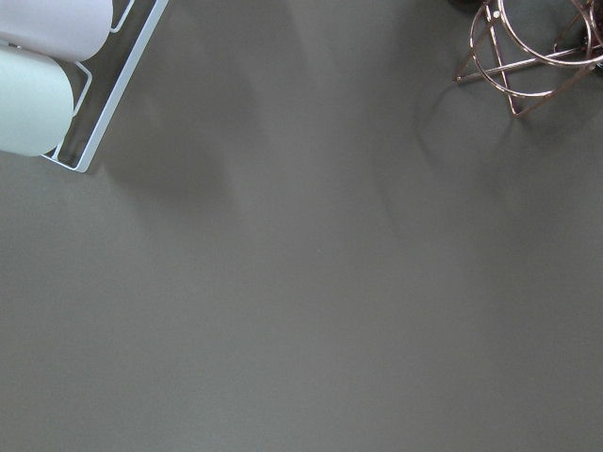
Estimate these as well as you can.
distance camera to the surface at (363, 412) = 37.5 cm
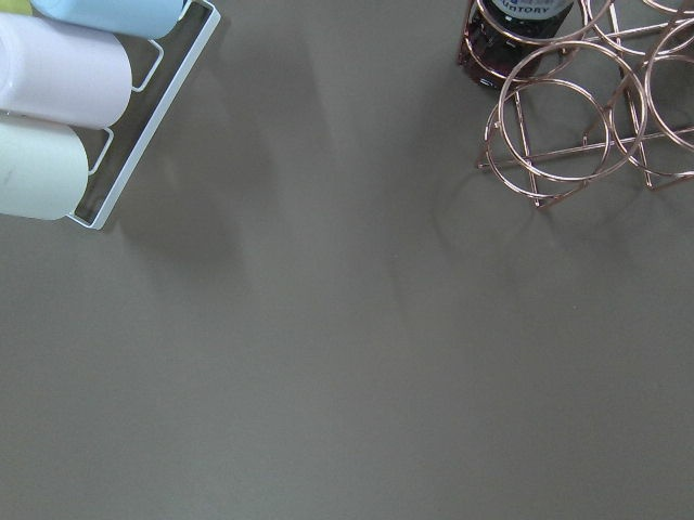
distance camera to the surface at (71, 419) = 45.8 cm
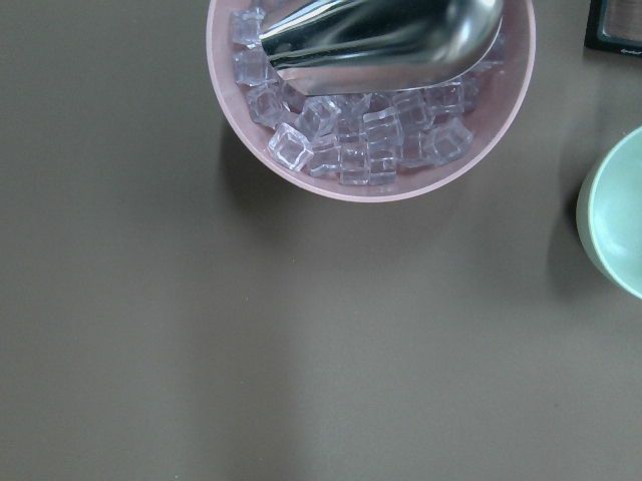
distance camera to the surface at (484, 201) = 37.7 cm
